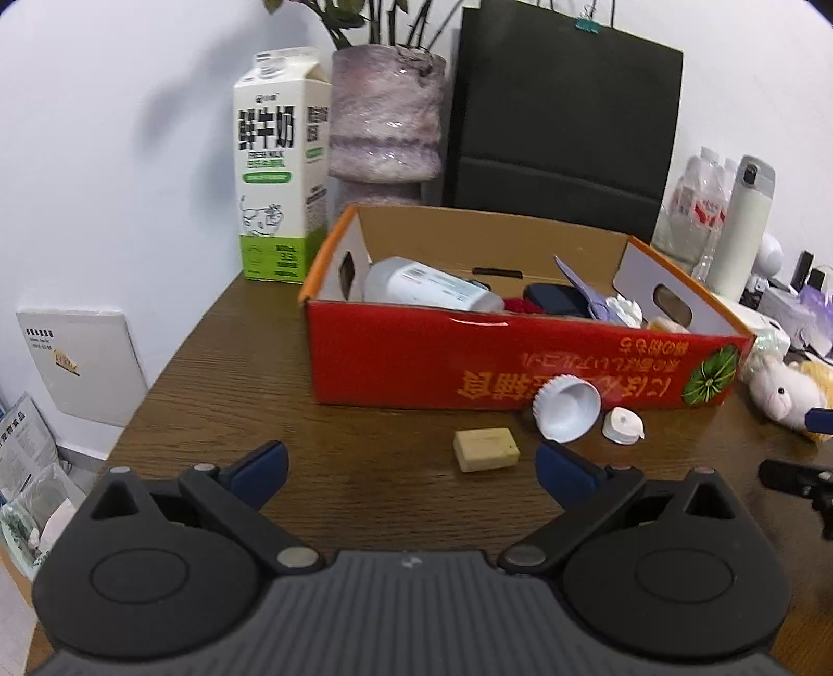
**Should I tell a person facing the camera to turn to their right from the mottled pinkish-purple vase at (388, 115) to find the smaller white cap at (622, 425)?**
No

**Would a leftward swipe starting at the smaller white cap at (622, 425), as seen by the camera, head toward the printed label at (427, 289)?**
Yes

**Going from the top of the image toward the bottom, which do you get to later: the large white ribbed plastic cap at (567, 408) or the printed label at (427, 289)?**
The large white ribbed plastic cap

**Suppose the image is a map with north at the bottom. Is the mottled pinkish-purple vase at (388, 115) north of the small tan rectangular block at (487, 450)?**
No

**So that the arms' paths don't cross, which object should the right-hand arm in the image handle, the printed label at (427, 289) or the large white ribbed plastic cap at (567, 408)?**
The large white ribbed plastic cap

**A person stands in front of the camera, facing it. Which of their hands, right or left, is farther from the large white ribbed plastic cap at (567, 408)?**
Right

